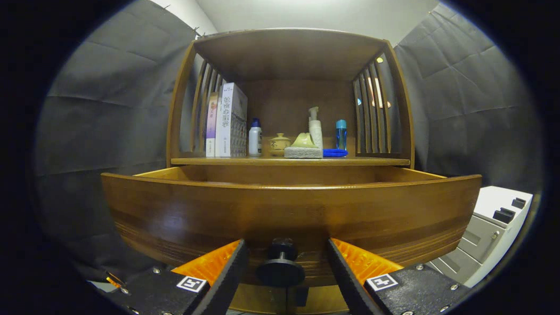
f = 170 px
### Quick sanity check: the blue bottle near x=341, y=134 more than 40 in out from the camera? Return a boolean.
false

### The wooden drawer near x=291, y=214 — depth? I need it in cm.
13.8 cm

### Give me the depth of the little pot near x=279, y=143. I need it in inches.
21.4 in

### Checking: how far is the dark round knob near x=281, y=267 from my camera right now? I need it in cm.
10.1 cm

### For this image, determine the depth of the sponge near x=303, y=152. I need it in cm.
31.9 cm

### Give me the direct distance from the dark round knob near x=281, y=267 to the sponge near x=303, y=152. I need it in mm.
244 mm

